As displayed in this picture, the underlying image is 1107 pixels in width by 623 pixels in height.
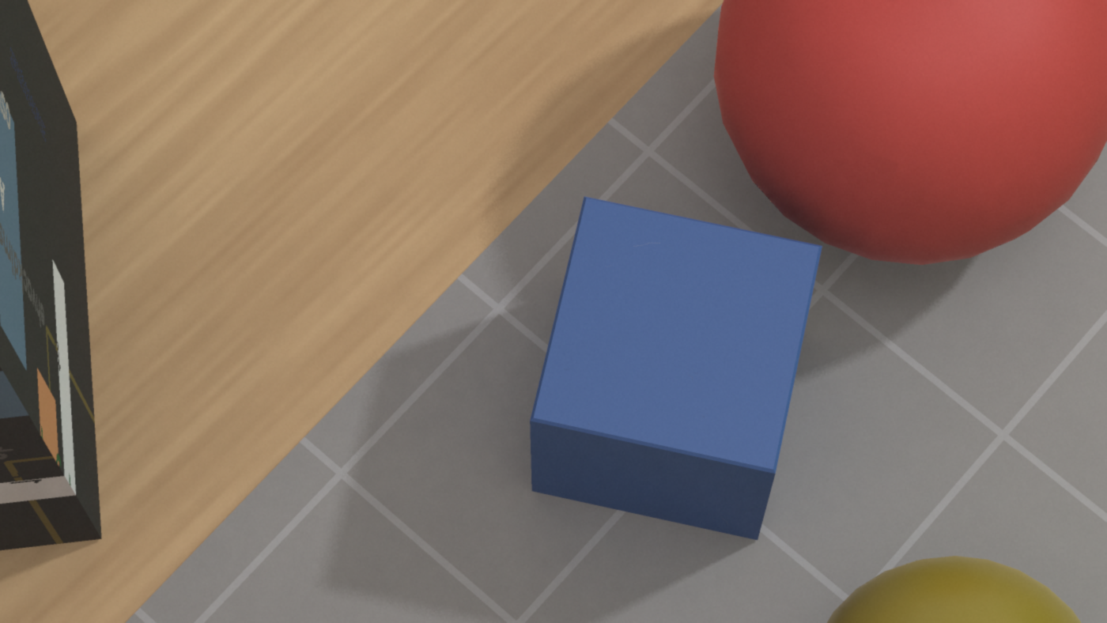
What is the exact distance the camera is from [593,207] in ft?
1.65

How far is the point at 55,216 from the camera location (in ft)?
1.69

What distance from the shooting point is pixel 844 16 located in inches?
19.35

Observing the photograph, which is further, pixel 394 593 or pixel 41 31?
pixel 41 31

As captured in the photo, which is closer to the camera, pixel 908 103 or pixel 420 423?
pixel 908 103

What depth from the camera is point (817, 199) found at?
507 millimetres

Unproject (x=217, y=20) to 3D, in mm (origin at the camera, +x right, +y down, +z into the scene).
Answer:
(-73, -63, 571)

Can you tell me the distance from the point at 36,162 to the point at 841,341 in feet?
0.55

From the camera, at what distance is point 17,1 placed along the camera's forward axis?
495mm

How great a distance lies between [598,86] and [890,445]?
100mm

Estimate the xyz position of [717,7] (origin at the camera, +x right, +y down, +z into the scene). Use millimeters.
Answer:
(35, -66, 572)

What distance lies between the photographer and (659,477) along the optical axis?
0.50 metres

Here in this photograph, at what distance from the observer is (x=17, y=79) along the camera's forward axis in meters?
0.48

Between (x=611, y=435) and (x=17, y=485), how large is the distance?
11.1 centimetres

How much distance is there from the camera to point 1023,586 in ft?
1.57

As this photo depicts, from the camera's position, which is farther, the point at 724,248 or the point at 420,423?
the point at 420,423

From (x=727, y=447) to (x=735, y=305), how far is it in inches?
1.10
